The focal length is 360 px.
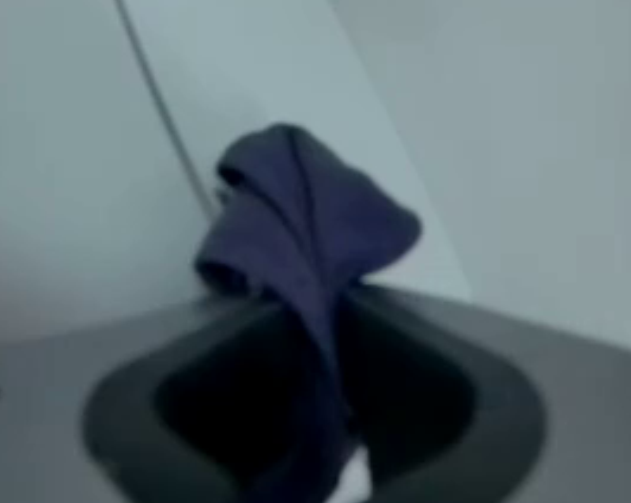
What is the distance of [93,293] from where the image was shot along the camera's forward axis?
0.117 metres

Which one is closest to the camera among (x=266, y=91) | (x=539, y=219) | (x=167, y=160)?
(x=167, y=160)

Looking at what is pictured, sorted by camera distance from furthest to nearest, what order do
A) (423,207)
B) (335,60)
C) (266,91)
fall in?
(423,207) → (335,60) → (266,91)

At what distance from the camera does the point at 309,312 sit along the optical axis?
0.111 m

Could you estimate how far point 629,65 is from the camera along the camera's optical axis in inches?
9.84

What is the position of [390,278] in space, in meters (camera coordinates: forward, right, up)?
(0.238, 0.048, -0.018)

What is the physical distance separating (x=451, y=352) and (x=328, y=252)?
0.048 m

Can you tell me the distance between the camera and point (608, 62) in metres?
0.260

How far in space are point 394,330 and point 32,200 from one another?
118mm

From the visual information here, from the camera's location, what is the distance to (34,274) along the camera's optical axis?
0.338 feet

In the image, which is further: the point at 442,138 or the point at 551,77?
the point at 442,138

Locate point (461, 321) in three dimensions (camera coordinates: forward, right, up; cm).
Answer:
(9.1, 3.6, -1.9)

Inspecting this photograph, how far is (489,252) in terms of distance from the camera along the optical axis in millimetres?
426

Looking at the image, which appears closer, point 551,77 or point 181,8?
point 181,8

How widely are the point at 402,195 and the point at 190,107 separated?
173 mm

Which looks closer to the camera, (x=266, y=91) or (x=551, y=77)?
(x=266, y=91)

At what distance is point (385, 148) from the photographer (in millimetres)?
263

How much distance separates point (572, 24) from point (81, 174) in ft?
1.357

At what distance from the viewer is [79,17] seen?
11.0 cm

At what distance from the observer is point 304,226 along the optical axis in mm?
114

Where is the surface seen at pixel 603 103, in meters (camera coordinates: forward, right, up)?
(0.282, 0.294, 0.124)

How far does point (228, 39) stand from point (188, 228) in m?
0.108

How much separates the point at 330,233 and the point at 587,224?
0.378m
